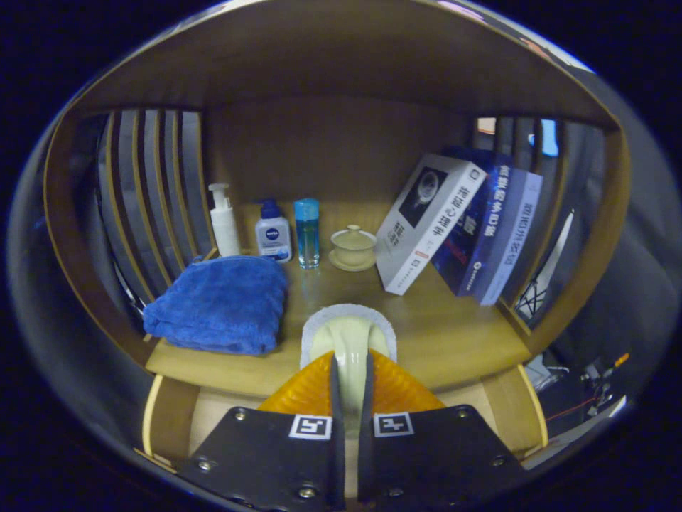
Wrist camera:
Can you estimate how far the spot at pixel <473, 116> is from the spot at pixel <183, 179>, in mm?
559
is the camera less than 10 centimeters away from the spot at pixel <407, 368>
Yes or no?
No.
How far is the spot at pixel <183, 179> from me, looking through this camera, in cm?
30.8
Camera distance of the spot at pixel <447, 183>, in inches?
11.3
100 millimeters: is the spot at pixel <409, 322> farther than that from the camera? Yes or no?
Yes.
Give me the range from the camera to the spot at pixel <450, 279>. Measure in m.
0.371
